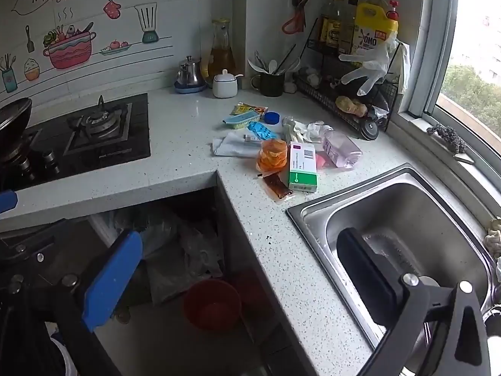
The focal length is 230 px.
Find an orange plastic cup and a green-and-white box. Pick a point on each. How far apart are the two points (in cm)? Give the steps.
Orange plastic cup: pixel (273, 155), depth ≈ 46.1 cm
Green-and-white box: pixel (301, 167), depth ≈ 45.9 cm
Offset in the image plane ≈ 6.4 cm
Depth offset = 46.1 − 45.9 = 0.2 cm
Straight-line distance = √(offset in the image plane² + depth offset²) = √(6.4² + 0.2²) = 6.4 cm
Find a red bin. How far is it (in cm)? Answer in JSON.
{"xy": [211, 304], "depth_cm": 89.3}
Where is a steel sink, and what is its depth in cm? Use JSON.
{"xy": [298, 208], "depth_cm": 40.8}
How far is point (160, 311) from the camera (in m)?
0.898
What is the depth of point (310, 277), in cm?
30.3
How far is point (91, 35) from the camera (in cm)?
64.0
